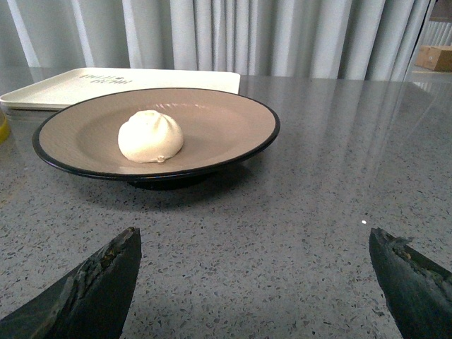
- distance from camera to the off-white bun: 23.6cm.
- straight-line distance the plate at pixel x=228, y=127 to the cream-white tray at pixel x=79, y=85: 42.9cm.
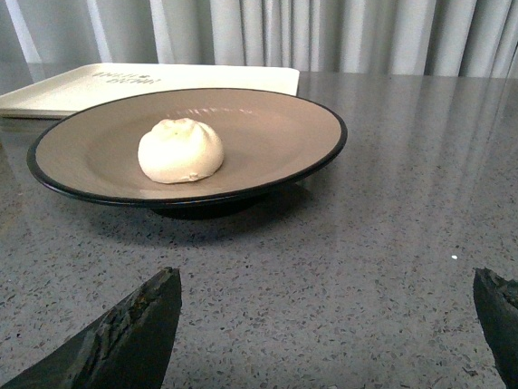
- distance from camera to the off-white bun: 23.5cm.
- straight-line distance the plate at pixel x=278, y=136 to the cream-white tray at pixel x=87, y=86: 42.2cm.
